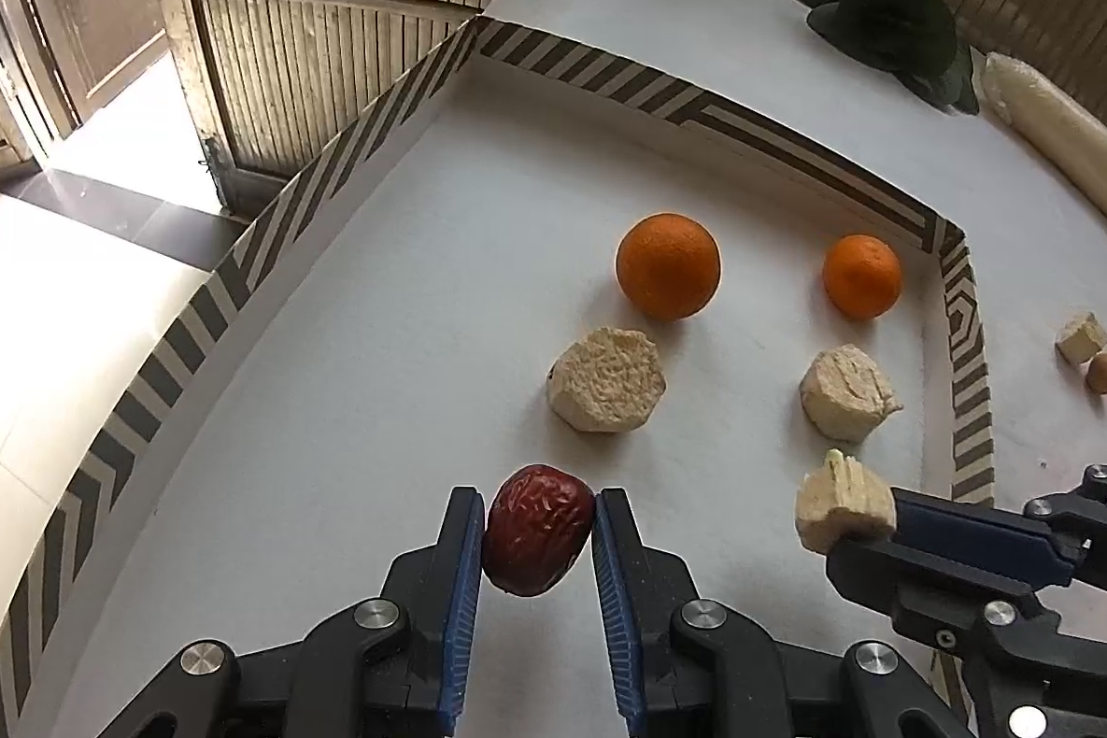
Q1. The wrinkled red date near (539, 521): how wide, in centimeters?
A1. 2.0 cm

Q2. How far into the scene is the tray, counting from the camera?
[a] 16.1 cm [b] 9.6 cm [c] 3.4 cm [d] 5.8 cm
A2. a

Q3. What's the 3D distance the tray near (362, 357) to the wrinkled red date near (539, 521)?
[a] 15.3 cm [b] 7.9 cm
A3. b

